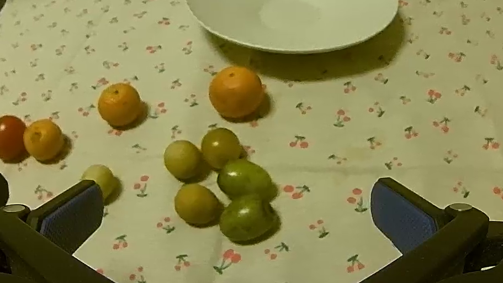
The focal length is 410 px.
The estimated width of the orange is 41 mm.
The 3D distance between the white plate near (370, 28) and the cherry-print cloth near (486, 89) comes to 120 mm.
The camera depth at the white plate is 350 mm.
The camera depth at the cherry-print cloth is 316 mm.
